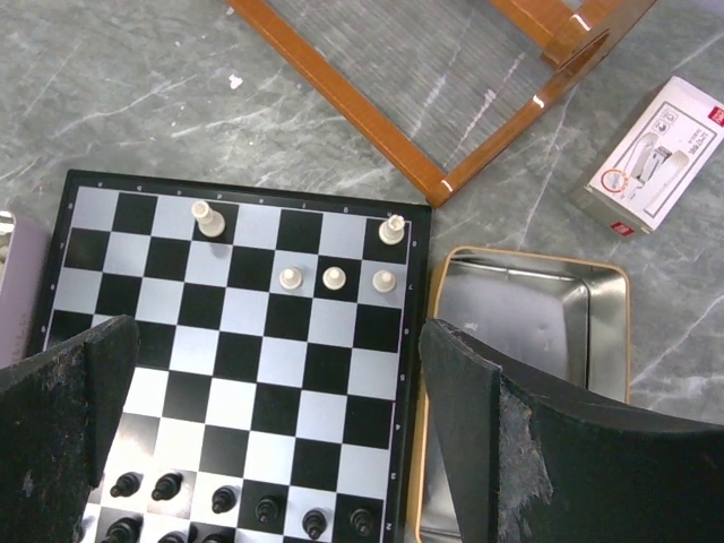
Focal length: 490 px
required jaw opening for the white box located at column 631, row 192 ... 2.1 inches
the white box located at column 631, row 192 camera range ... 13.1 inches
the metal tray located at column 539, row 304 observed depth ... 13.9 inches
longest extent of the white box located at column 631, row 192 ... 4.5 inches
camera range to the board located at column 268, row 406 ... 13.3 inches
